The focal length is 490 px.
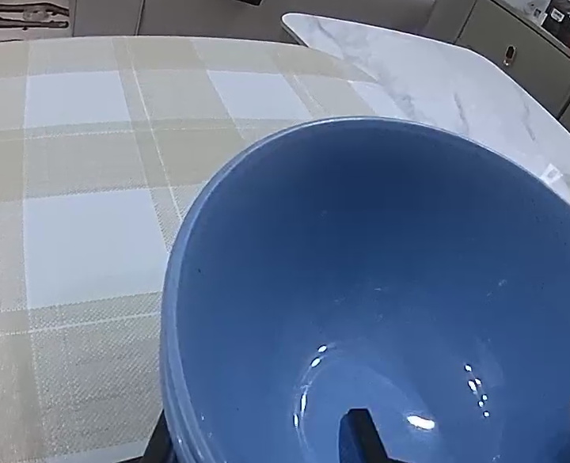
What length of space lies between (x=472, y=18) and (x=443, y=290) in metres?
1.940

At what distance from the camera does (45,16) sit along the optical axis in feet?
5.726

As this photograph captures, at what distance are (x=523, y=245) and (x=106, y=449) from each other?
22.6 centimetres

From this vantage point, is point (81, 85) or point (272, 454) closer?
point (272, 454)

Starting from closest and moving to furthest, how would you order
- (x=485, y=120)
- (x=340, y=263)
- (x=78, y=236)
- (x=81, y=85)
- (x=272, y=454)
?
(x=272, y=454) → (x=340, y=263) → (x=78, y=236) → (x=81, y=85) → (x=485, y=120)

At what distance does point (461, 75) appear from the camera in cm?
111.5

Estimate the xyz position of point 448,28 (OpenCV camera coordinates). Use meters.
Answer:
(0.794, -1.013, 2.124)

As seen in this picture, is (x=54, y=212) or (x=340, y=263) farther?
(x=54, y=212)

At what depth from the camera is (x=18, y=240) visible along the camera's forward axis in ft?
0.919

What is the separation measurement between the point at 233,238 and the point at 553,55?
180.3 centimetres

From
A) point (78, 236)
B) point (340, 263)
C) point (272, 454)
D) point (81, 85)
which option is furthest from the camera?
point (81, 85)

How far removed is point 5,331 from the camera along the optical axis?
0.758 ft

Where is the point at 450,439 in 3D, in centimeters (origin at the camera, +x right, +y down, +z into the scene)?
(7.8, 9.4, 19.9)

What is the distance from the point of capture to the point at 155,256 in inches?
11.70

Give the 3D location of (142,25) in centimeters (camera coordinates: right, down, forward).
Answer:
(-50.8, -77.6, 162.0)

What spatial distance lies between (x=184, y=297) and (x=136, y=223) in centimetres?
20.3

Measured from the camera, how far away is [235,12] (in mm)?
1722

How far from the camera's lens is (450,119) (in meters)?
0.846

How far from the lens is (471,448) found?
0.643 ft

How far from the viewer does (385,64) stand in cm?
95.6

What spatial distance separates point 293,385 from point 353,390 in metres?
0.029

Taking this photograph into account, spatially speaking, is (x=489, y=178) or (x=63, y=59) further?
(x=63, y=59)

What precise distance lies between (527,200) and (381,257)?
8.0 centimetres
